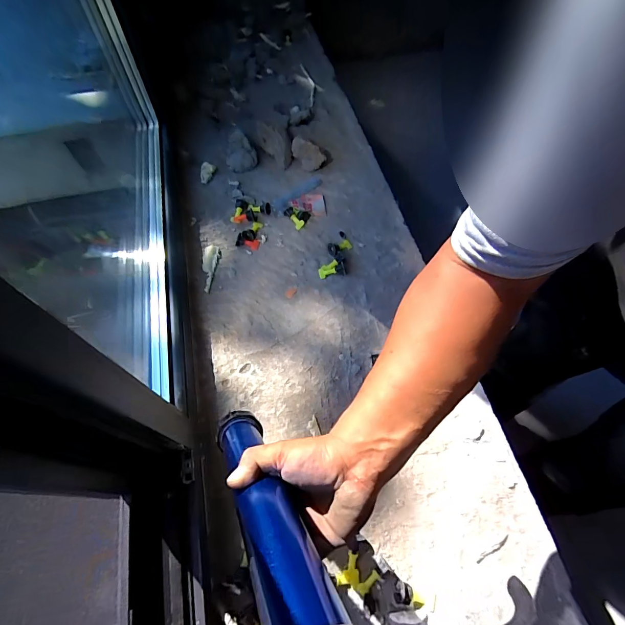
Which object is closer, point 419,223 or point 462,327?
point 462,327

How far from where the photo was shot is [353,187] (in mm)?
1024

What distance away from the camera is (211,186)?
1.027m

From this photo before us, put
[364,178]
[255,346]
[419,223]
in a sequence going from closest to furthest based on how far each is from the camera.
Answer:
1. [255,346]
2. [364,178]
3. [419,223]

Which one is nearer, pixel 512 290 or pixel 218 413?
pixel 512 290

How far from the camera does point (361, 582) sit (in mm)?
576

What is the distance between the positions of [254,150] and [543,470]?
111.7 centimetres

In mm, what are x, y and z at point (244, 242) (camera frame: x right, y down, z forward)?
(-171, -178, 911)

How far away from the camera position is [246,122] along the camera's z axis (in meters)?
1.163

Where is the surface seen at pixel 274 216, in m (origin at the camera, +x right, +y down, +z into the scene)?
(-0.100, -0.258, 0.963)

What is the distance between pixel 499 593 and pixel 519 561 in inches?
2.39

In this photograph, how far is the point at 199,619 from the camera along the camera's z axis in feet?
1.749

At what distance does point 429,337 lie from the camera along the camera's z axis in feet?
1.188

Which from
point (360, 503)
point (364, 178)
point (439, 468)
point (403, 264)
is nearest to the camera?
point (360, 503)

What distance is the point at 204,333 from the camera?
80.3 centimetres

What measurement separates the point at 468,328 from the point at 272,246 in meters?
0.640

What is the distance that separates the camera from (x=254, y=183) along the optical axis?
40.08 inches

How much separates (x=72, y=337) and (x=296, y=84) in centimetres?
122.9

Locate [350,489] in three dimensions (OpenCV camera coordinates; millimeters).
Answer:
(36, 168, 342)

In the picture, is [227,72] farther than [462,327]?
Yes

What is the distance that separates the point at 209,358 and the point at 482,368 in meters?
0.566

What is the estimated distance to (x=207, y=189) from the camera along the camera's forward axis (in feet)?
3.344

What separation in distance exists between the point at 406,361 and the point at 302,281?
52.6 cm
